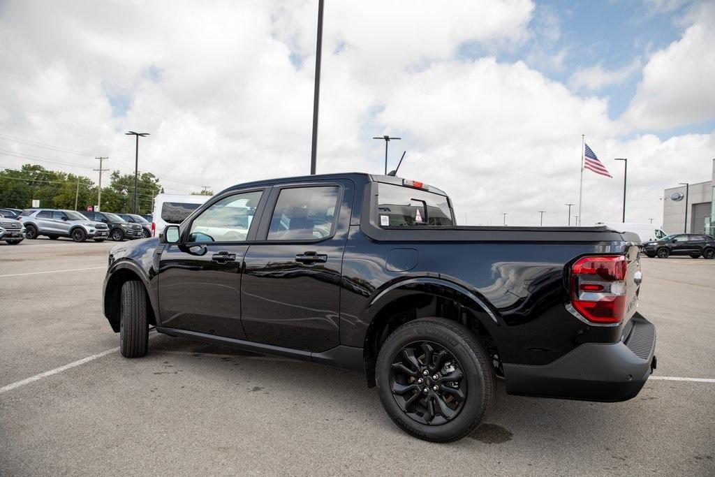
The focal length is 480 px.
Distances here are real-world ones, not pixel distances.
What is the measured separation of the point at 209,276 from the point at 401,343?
1818 millimetres

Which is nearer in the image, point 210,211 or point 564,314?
point 564,314

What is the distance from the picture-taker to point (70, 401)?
3416mm

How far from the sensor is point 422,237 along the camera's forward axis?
3037 millimetres

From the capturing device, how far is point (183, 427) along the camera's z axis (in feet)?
10.0

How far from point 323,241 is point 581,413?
224 centimetres

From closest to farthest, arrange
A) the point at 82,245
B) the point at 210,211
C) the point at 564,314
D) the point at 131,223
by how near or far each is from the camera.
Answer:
1. the point at 564,314
2. the point at 210,211
3. the point at 82,245
4. the point at 131,223

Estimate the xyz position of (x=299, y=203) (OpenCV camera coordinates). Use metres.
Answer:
(-0.45, -0.27, 3.73)

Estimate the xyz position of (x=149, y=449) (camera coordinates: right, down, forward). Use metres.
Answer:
(-1.19, 1.21, 2.75)

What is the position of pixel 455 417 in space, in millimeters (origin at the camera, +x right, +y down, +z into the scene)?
(578, 1053, 2828)

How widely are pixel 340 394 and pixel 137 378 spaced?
66.6 inches

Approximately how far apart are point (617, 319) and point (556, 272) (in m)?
0.40

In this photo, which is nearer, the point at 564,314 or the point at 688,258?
the point at 564,314

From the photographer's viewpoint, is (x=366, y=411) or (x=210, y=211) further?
(x=210, y=211)

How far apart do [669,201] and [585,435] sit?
66252 mm

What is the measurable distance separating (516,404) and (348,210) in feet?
6.39

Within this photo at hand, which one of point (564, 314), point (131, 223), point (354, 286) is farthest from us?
point (131, 223)

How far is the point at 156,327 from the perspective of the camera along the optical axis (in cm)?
439

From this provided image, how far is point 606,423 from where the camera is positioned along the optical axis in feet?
10.8

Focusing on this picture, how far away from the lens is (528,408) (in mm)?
3559

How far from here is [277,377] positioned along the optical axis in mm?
4105

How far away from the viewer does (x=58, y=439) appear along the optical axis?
283cm

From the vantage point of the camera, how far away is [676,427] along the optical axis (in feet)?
10.4
